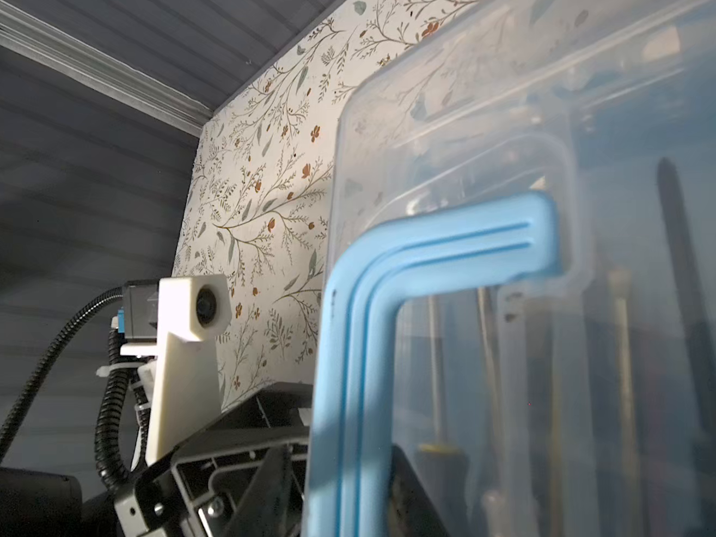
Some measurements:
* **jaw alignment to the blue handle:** 3.2 cm to the right and 5.7 cm up
